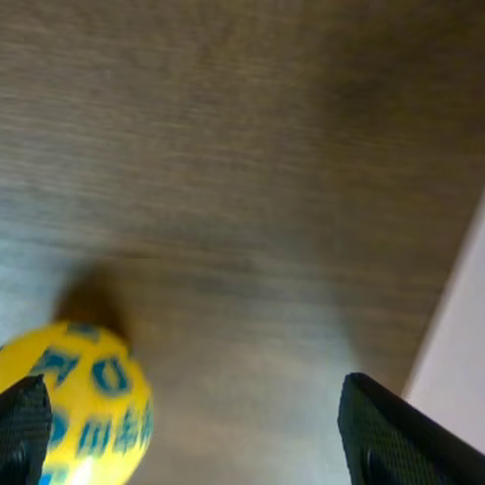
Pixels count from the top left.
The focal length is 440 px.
Operator: how far the yellow ball at x=99, y=390 from gripper fingers
I need it in centimetres. Roughly is fine. Digits only.
Robot: 6
